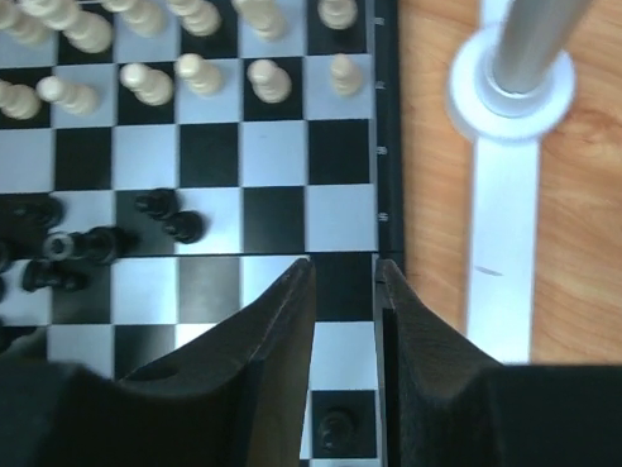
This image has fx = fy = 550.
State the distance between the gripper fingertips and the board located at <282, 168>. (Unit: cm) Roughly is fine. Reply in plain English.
Measured at the fingertips, my distance to the board located at <282, 168> is 12 centimetres.
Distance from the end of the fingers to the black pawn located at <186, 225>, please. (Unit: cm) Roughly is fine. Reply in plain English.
The black pawn located at <186, 225> lies roughly 13 centimetres from the fingertips.
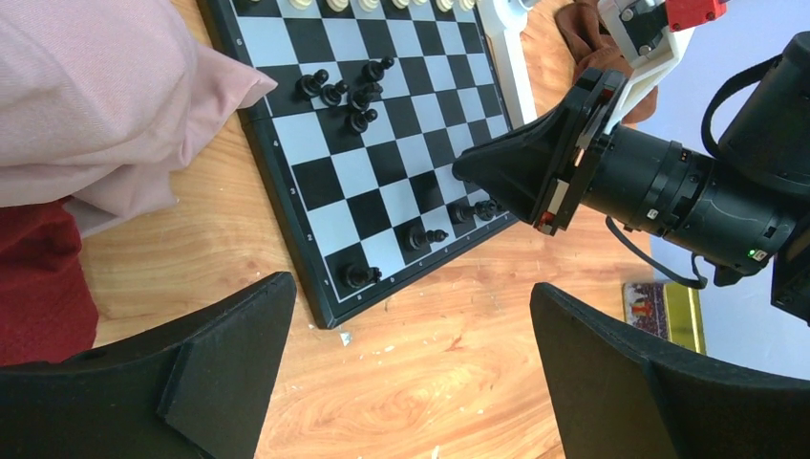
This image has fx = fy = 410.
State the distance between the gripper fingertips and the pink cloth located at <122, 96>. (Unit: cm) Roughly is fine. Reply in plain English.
Measured at the fingertips, my distance to the pink cloth located at <122, 96> is 11 centimetres.
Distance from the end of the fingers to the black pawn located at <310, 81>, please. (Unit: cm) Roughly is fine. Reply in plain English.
The black pawn located at <310, 81> lies roughly 18 centimetres from the fingertips.
